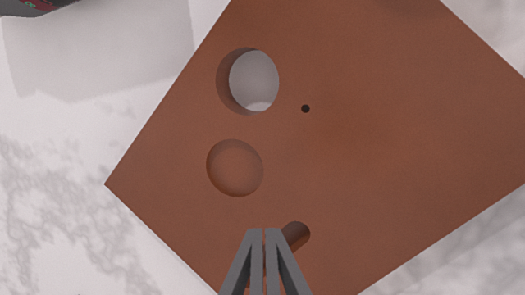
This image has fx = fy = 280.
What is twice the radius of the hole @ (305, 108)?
0.4 centimeters
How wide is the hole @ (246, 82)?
3.1 centimeters
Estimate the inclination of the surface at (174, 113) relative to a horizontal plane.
0 deg
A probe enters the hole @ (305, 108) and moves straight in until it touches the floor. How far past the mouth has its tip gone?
0.8 centimeters
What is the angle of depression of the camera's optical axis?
69 deg
